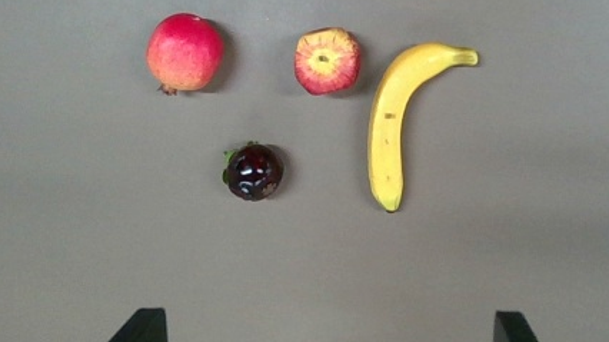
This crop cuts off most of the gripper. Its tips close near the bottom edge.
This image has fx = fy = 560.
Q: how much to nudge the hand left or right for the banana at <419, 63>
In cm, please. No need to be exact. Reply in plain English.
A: The side offset from the fingertips to the banana at <419, 63> works out to 7 cm right.
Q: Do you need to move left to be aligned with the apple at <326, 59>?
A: yep
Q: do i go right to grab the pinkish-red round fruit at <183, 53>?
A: nope
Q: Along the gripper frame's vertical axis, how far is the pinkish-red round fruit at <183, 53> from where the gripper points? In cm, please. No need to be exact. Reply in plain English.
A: In the end effector's frame, the vertical correction needed to align with the pinkish-red round fruit at <183, 53> is 10 cm up.
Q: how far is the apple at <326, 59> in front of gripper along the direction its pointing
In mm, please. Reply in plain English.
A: Projected onto the approach axis, the distance from the fingertips to the apple at <326, 59> comes to 386 mm.
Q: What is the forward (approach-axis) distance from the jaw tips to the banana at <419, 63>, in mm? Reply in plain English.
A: Ignoring sideways offset, the banana at <419, 63> is ahead of the fingertips along the approach axis by 408 mm.
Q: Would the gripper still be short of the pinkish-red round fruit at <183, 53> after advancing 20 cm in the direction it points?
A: yep
